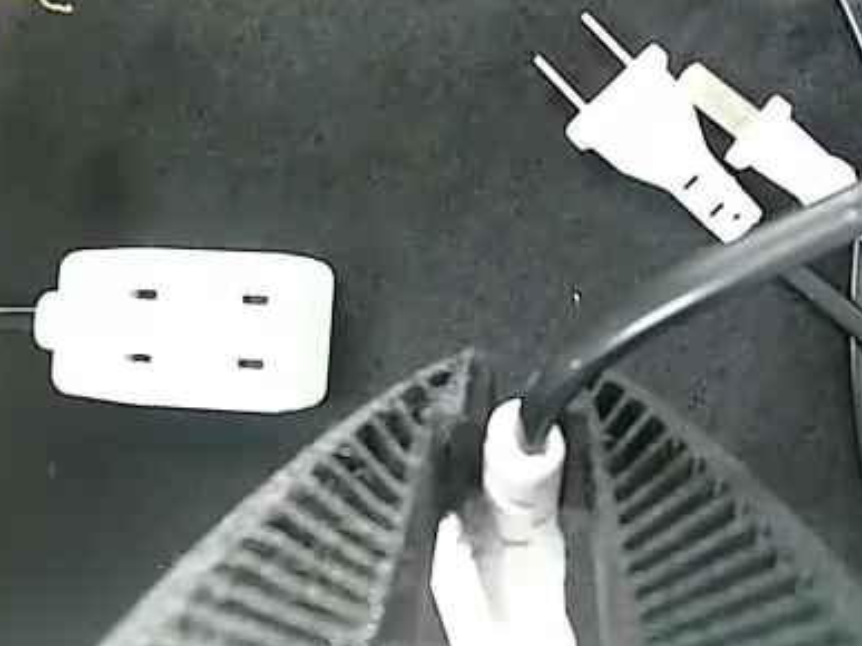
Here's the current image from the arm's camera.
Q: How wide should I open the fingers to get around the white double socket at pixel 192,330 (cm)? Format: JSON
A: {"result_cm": 2.9}
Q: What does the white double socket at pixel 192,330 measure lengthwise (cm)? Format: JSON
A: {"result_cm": 5.5}
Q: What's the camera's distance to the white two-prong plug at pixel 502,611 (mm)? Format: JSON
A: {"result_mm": 131}
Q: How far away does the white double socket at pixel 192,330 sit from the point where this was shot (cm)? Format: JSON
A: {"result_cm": 18.6}
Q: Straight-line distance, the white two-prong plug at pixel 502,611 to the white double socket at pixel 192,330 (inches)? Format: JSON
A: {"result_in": 3.5}
